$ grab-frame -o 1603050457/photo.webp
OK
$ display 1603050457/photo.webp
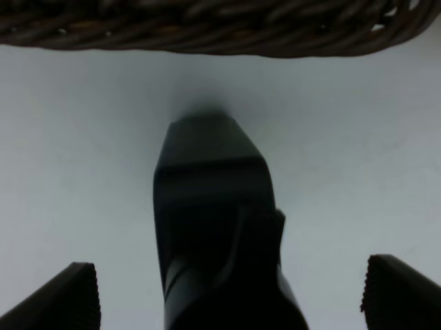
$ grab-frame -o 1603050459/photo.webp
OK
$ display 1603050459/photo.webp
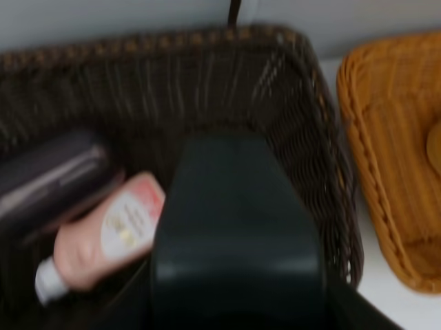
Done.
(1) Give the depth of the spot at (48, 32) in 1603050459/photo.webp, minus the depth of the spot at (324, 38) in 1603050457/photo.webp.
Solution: 212 millimetres.
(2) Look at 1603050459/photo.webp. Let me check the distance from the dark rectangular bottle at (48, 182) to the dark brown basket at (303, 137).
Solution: 189 millimetres.
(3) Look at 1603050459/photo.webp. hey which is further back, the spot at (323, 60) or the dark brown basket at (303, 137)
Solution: The spot at (323, 60).
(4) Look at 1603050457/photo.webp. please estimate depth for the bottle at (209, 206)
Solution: 120 millimetres.
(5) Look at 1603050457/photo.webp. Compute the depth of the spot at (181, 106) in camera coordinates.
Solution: 219 millimetres.
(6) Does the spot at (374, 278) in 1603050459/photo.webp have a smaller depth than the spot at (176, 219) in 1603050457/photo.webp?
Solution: No.
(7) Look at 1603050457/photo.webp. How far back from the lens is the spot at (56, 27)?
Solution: 106 millimetres.
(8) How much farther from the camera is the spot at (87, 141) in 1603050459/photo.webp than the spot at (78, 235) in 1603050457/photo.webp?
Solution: 77 millimetres.
